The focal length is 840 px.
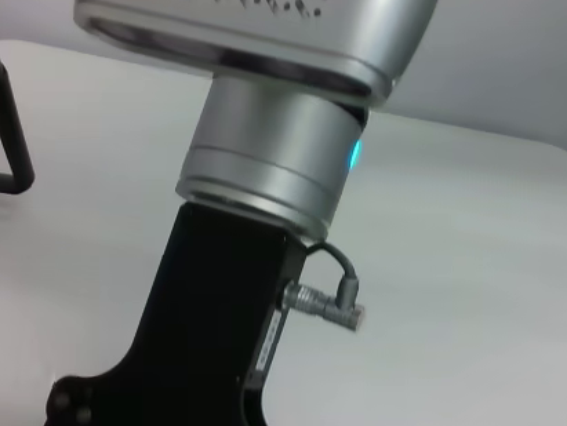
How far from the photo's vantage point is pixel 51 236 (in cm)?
53.4

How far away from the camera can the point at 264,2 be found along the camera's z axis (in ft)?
0.73

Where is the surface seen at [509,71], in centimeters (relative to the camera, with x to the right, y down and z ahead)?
(21.9, -13.8, 83.0)

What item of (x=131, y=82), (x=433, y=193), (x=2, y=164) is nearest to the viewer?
(x=2, y=164)

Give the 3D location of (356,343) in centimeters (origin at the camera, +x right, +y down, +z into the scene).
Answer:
(4.2, 7.6, 48.5)

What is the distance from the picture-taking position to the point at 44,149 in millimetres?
645

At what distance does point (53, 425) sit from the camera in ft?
0.86

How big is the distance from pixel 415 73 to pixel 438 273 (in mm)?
324

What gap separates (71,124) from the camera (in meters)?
0.69

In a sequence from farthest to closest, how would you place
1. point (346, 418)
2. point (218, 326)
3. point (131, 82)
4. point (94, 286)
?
point (131, 82), point (94, 286), point (346, 418), point (218, 326)

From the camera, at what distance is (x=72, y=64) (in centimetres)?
82.2

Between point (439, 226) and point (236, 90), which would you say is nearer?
point (236, 90)

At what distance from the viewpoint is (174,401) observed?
0.25 metres

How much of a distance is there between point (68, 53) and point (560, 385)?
1.913 feet

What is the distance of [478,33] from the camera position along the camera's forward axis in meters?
0.82

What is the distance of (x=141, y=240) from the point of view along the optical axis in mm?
548

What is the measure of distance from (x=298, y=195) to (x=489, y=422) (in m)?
0.25

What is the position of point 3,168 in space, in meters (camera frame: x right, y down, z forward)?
(-0.197, -0.031, 0.591)

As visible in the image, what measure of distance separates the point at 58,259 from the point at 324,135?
11.92 inches

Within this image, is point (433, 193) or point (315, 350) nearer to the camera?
point (315, 350)

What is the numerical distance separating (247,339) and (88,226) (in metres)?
0.33

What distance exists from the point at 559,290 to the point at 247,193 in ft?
1.28
